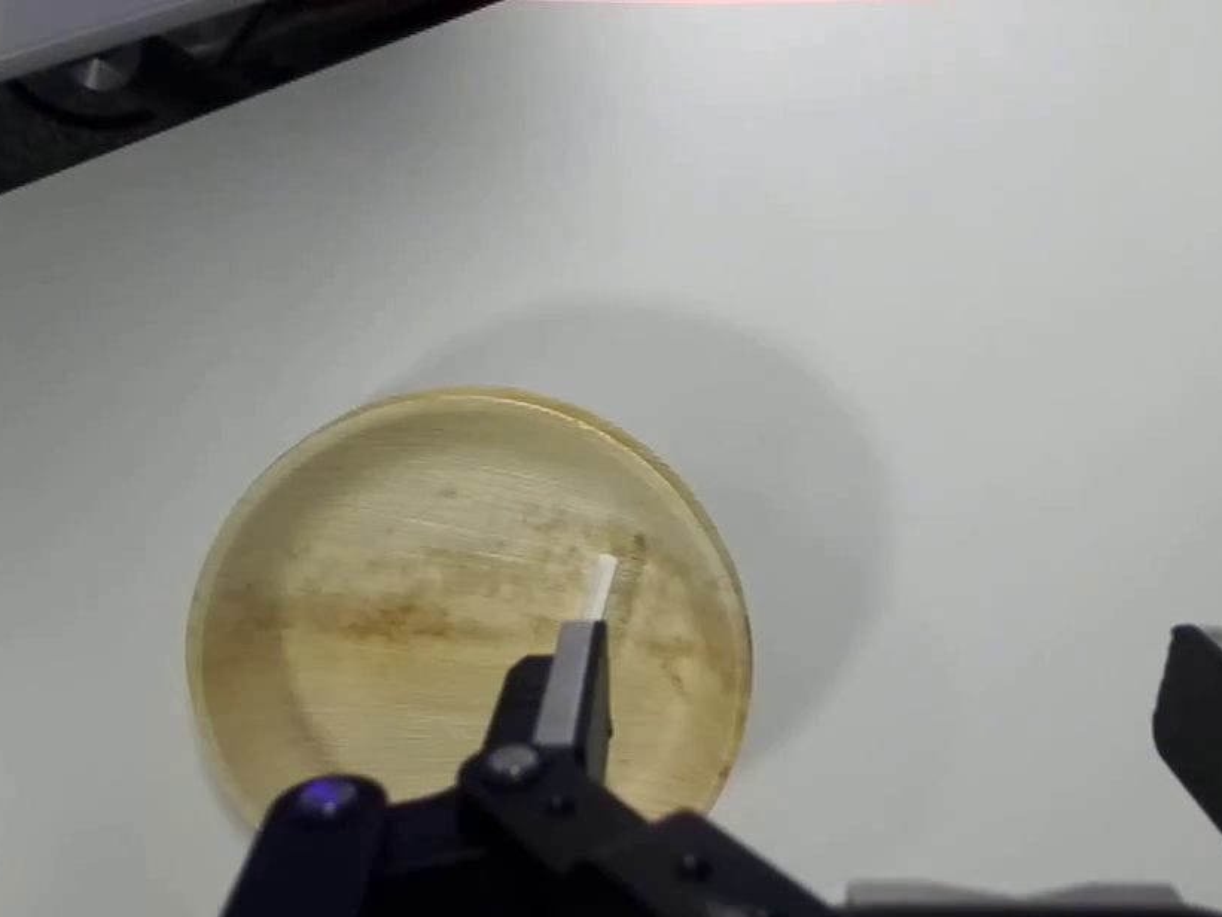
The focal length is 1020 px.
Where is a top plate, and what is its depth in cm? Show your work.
Pixel: (405, 548)
Edge pixels: (193, 609), (742, 599)
Apparent span = sqrt((742 - 193)**2 + (609 - 599)**2) = 549 px
True span ~ 23.8 cm
Distance from the camera = focal length * true span / apparent span = 1020 * 23.8 / 549 = 44.2 cm
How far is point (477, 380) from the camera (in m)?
0.47
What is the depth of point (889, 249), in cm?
47.4
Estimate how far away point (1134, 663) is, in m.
0.53
